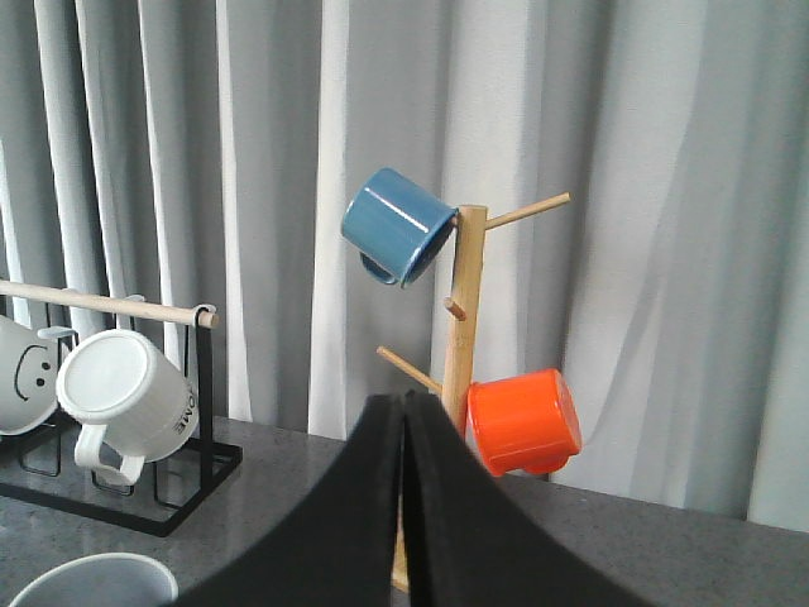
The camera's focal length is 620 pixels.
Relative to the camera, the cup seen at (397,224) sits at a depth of 46.2 cm.
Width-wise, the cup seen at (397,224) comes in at 7.6 cm.
